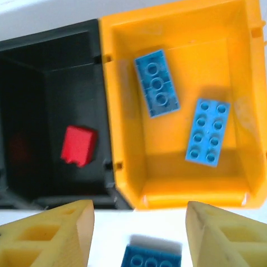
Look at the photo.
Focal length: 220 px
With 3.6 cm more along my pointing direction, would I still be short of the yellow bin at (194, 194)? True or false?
true
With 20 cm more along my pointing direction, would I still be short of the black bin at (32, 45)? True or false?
false
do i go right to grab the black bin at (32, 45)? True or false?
false
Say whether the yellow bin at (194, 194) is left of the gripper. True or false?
false
